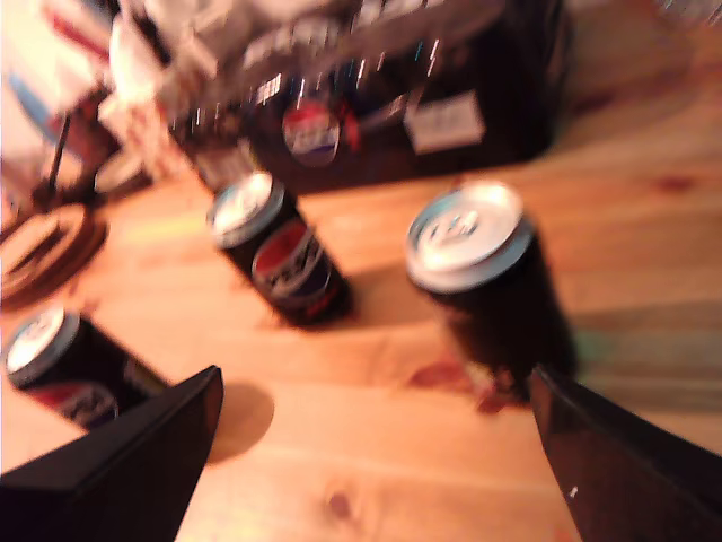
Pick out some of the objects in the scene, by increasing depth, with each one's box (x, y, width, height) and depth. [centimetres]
1. black pepsi can: [406, 182, 172, 219]; 21.8 cm
2. black pepsi can: [1, 307, 167, 122]; 32.8 cm
3. black pepsi can: [208, 172, 143, 153]; 33.2 cm
4. black pepsi multipack: [210, 0, 361, 193]; 43.9 cm
5. round wooden board: [3, 222, 105, 87]; 68.3 cm
6. round wooden board: [1, 204, 93, 100]; 69.4 cm

